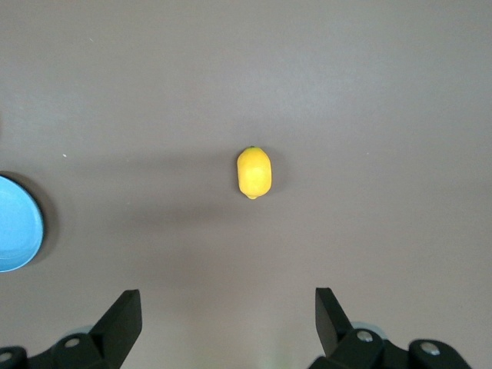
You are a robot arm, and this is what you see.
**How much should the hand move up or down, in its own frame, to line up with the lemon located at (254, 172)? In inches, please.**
Move 1.7 in up.

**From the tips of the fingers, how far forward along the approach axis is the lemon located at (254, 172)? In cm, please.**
That'd be 33.7 cm.

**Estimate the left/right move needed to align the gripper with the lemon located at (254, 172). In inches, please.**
Around 1.0 in right.

